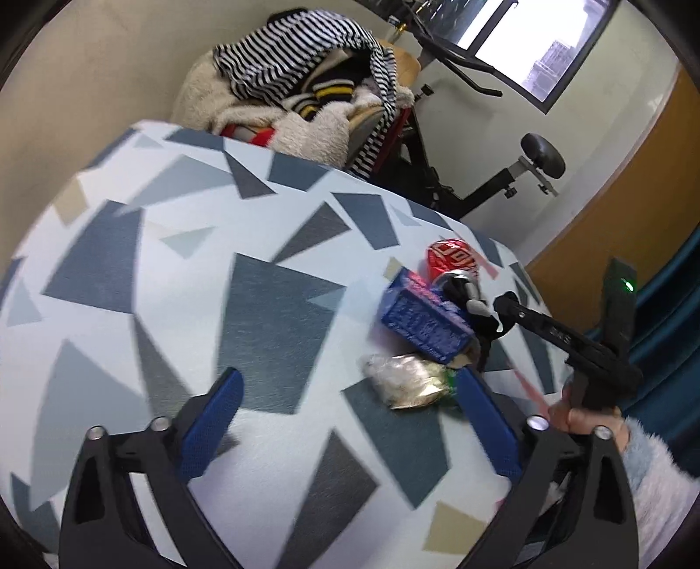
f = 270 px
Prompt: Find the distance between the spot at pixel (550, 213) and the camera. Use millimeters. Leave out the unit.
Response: 938

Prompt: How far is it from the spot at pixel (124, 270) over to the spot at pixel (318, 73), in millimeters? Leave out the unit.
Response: 640

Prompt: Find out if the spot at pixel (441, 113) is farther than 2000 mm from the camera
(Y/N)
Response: N

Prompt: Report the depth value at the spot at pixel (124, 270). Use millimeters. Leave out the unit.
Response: 178

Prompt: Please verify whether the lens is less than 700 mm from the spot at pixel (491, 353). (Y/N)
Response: Y

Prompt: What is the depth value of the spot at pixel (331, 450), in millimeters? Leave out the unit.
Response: 177

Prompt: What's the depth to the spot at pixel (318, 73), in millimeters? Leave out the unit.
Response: 514

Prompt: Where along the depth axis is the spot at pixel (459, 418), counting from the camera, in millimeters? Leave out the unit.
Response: 241

